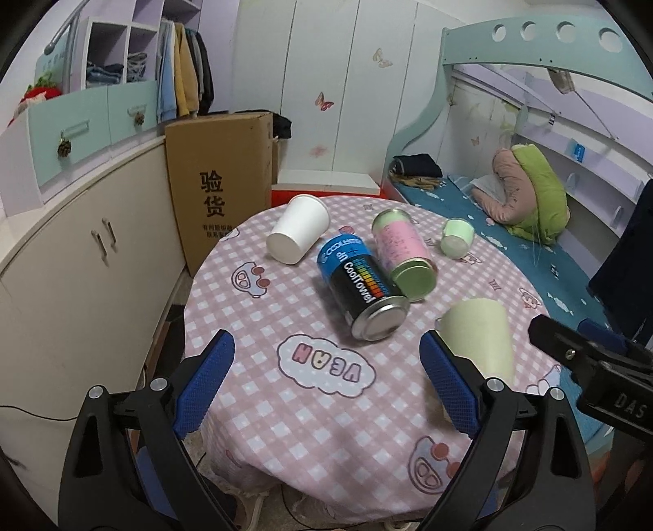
(1) which of pixel (463, 139) and the pale green cup seen at (480, 341) does the camera see from farther away
Answer in a sentence.
Solution: Between the pale green cup seen at (480, 341) and pixel (463, 139), the one that lies farther from the camera is pixel (463, 139).
(2) What is the depth value of pixel (122, 297)? Answer in a sentence.
Solution: Judging by eye, pixel (122, 297) is 64.6 cm from the camera.
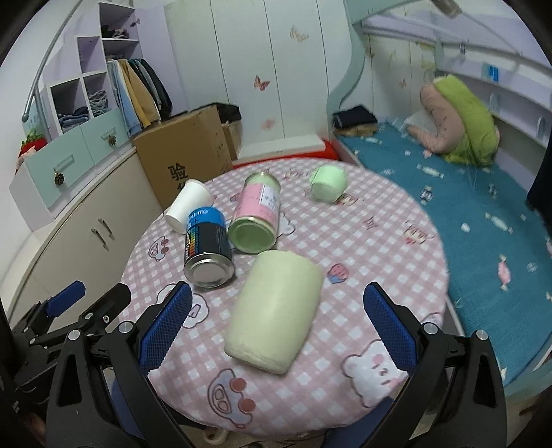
(3) which of pixel (450, 252) and the glossy metal-bottomed blue can seen at (207, 246) does the camera see from farther away
Answer in a sentence.
Solution: Between the glossy metal-bottomed blue can seen at (207, 246) and pixel (450, 252), the one that lies farther from the camera is pixel (450, 252).
(4) What is the depth value of the worktop seen at (362, 241)? Answer in a sentence.
Solution: Judging by eye, the worktop seen at (362, 241) is 29.3 cm from the camera.
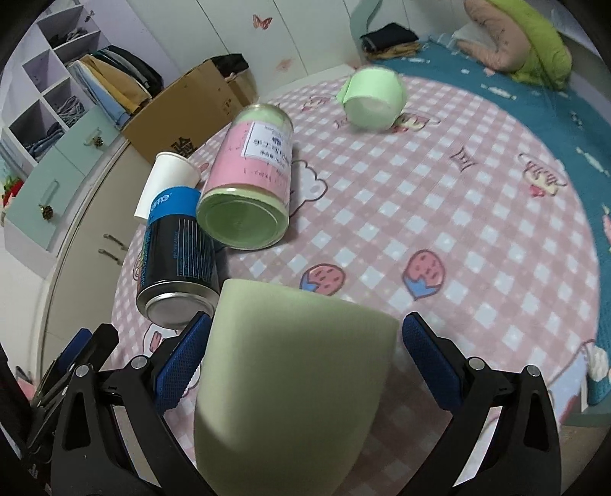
(5) which of the round pink checked table seen at (477, 214) and pixel (115, 206) does the camera see from farther away
Answer in a sentence.
Solution: Between pixel (115, 206) and the round pink checked table seen at (477, 214), the one that lies farther from the camera is pixel (115, 206).
(6) What is the depth value of pixel (408, 63)? Answer in a sentence.
Solution: Judging by eye, pixel (408, 63) is 85.2 cm from the camera.
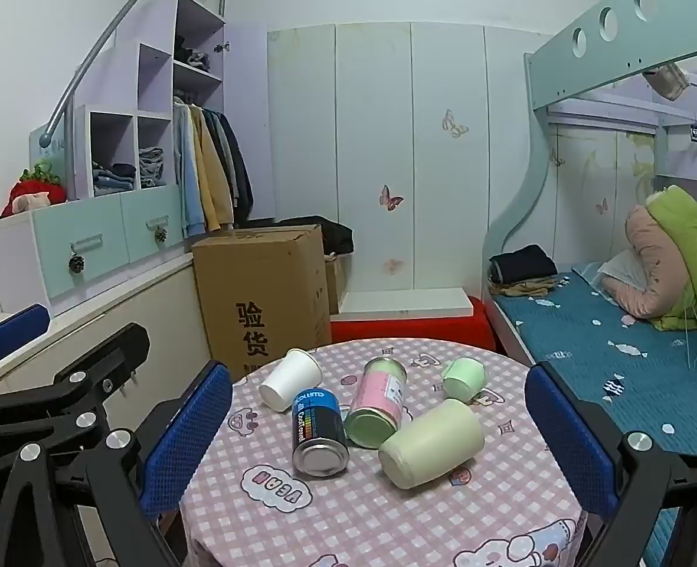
(7) which of pixel (123, 290) and the counter seen at (376, 540) does the camera see from farther away
Answer in a sentence.
Solution: Between the counter seen at (376, 540) and pixel (123, 290), the one that lies farther from the camera is pixel (123, 290).
(8) What is the depth value of pixel (303, 399)? Answer in a sentence.
Solution: Judging by eye, pixel (303, 399) is 46.0 cm from the camera.
